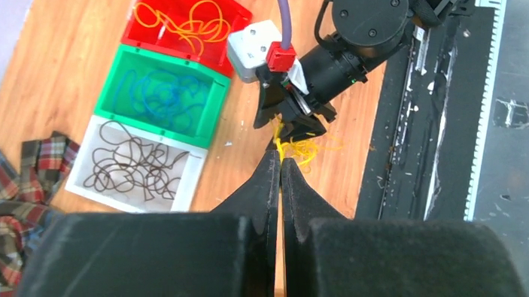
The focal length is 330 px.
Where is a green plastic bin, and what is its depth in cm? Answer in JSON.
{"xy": [164, 93], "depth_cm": 57.4}
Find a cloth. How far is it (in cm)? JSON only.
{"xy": [7, 216], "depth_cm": 53.0}
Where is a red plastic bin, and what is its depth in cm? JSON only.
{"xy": [171, 37], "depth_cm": 56.8}
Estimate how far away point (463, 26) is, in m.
0.528
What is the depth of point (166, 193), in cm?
53.3
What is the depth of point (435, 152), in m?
0.503
